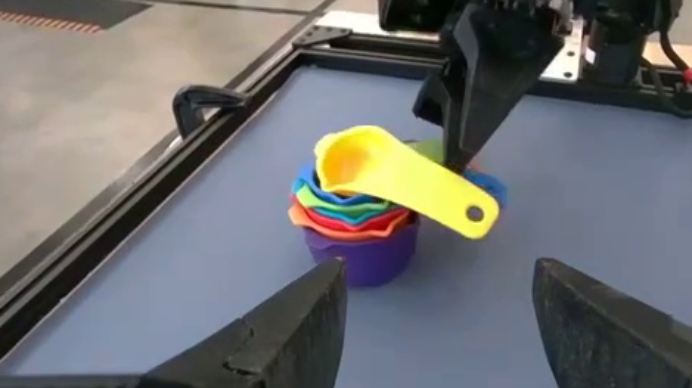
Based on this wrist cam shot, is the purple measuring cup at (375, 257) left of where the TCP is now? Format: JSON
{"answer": true}
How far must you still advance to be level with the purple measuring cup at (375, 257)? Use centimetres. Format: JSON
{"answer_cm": 18.5}
